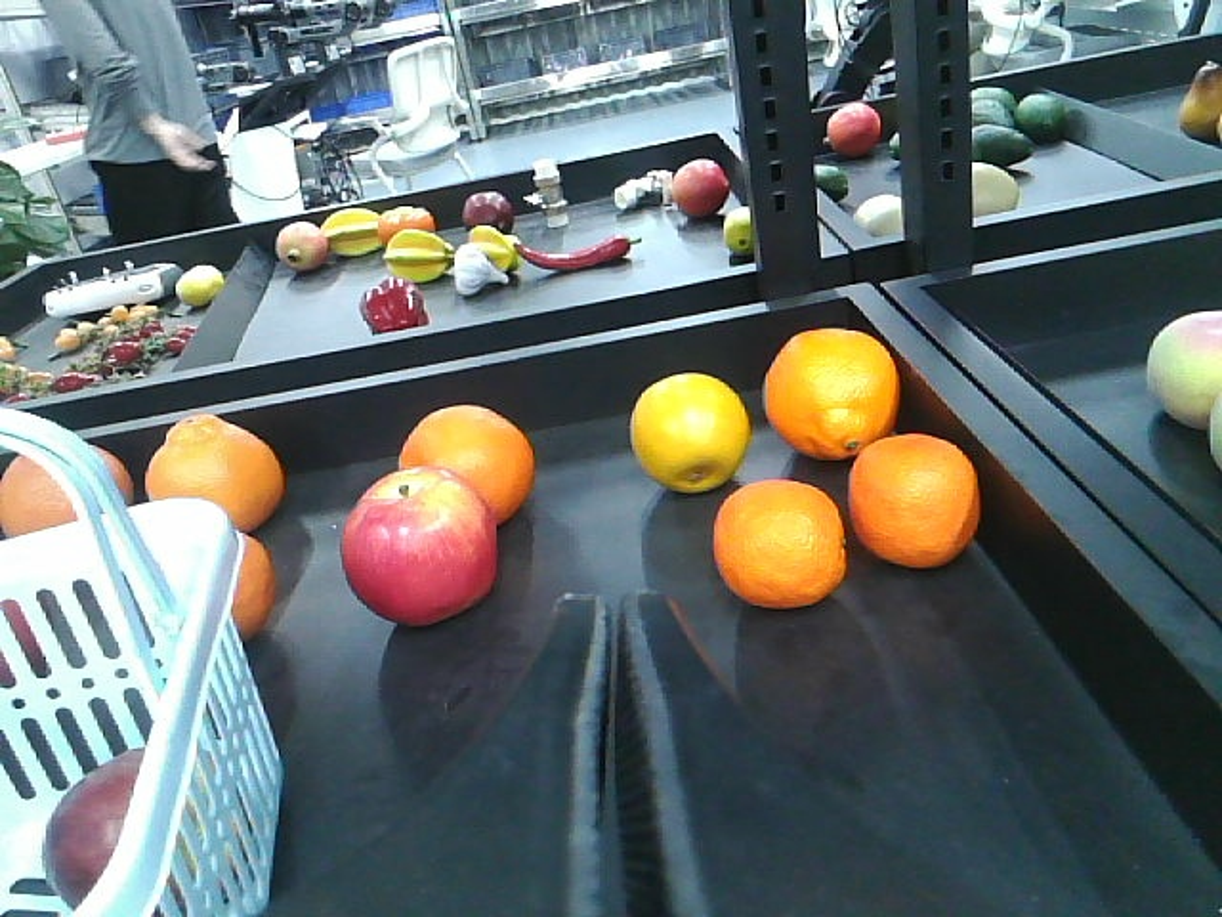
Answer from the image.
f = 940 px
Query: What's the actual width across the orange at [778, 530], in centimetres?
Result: 7.2 cm
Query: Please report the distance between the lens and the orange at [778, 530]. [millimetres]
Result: 515 mm
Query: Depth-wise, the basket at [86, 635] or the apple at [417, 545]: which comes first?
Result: the basket
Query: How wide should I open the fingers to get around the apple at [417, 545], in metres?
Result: 0.091 m
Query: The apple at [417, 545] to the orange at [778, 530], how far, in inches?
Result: 8.3 in
